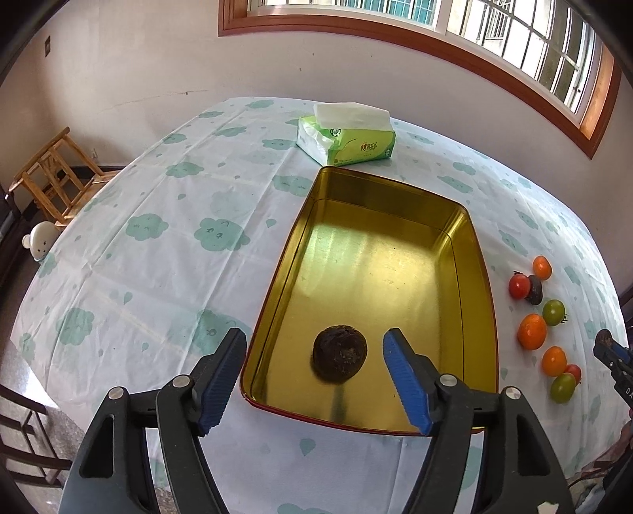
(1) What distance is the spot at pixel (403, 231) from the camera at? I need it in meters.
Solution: 0.270
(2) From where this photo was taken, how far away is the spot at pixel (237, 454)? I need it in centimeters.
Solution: 13.0
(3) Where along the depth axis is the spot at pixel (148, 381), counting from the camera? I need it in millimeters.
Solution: 149
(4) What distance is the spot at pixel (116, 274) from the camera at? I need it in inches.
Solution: 7.9
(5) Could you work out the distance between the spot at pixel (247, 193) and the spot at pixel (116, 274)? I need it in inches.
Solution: 7.4
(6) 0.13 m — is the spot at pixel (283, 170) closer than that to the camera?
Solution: No
